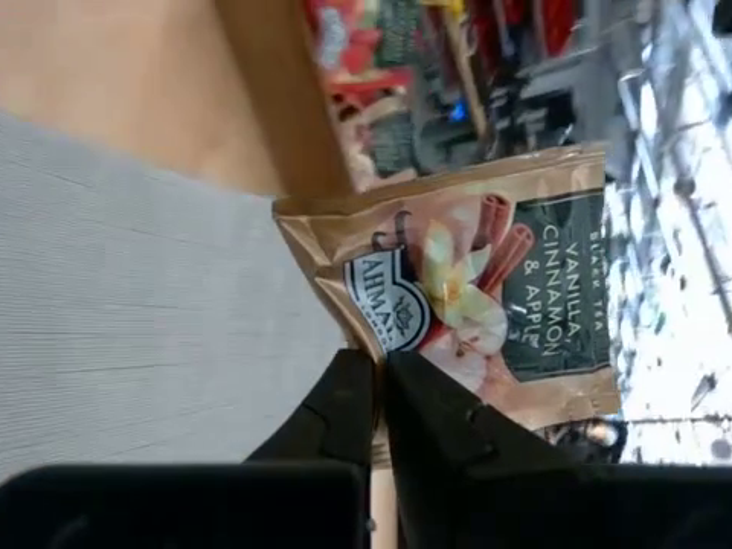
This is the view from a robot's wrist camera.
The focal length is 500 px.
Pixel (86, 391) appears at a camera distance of 16 centimeters.
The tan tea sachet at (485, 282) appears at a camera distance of 12 centimeters.
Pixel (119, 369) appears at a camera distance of 18 centimeters.
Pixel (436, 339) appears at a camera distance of 11 centimeters.
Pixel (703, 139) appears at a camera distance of 392 centimeters.
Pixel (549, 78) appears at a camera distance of 452 centimeters.
